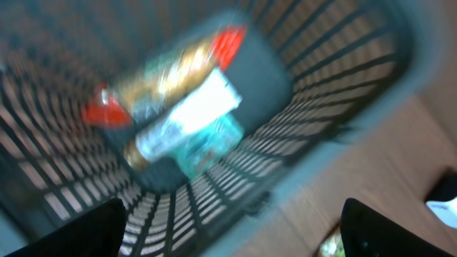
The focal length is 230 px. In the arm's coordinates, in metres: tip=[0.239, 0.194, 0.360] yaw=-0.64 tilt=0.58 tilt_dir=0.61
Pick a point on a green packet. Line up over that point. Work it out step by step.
Green packet: pixel (198, 153)
Spot straight below the gripper: (191, 163)
Gap right in the image ≈ 0.012 m
Gap up in the image ≈ 0.019 m
Image right, in the arm's axes = (cos(yaw), sin(yaw)) = (cos(-0.64), sin(-0.64)) = (0.802, -0.597)
Image up, in the arm's axes = (-sin(yaw), cos(yaw)) = (0.597, 0.802)
Move = gap right * image right + gap up * image up = 0.012 * (0.802, -0.597) + 0.019 * (0.597, 0.802) = (0.021, 0.008) m
New position = tip + move = (0.239, 0.194) + (0.021, 0.008) = (0.260, 0.202) m
Length of the move = sqrt(0.021^2 + 0.008^2) = 0.022 m
Lined up to begin with (within 0.02 m)? 0.022 >= 0.02, so no
